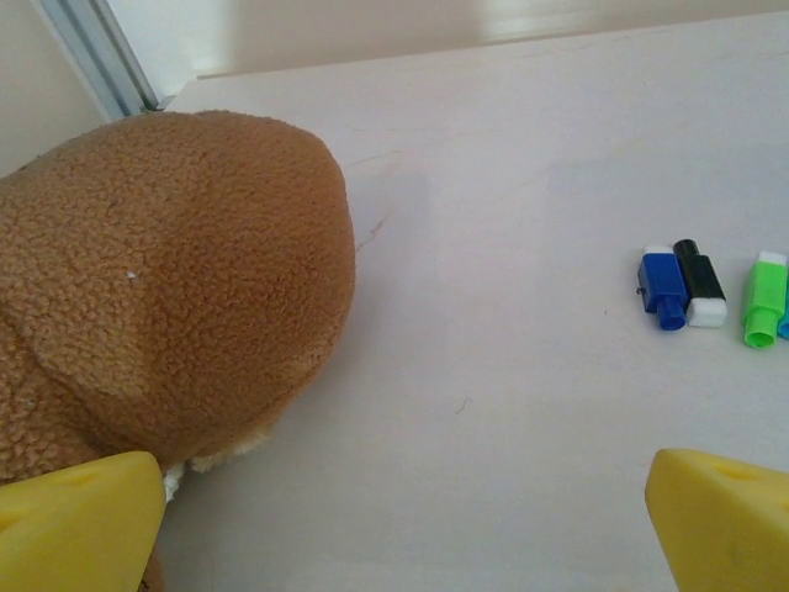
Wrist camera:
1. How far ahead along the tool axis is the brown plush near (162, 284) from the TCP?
around 1.3 inches
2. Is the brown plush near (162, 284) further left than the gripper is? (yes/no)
yes
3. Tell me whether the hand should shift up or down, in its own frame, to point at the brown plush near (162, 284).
up
